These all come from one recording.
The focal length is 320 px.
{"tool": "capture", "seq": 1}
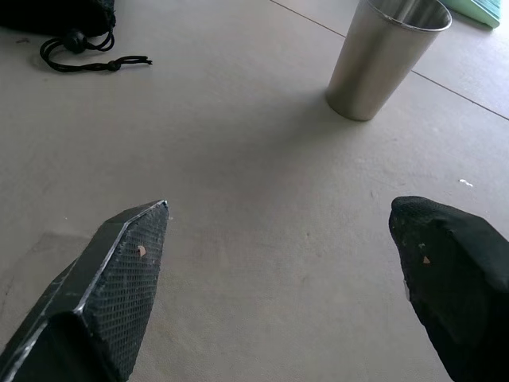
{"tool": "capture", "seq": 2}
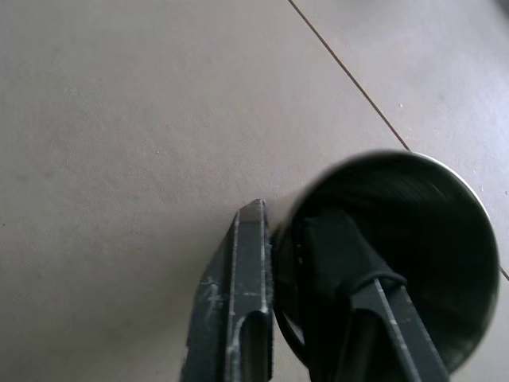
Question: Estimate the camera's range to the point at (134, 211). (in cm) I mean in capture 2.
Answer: 14.5 centimetres

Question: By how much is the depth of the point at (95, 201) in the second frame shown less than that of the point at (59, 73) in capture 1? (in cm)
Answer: 9.3 centimetres

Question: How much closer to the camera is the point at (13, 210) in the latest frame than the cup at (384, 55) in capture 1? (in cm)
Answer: 9.9 centimetres

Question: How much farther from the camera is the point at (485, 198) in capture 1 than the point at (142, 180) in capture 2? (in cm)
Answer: 9.6 centimetres

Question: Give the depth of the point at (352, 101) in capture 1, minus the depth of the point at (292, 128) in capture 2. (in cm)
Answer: 8.2 centimetres

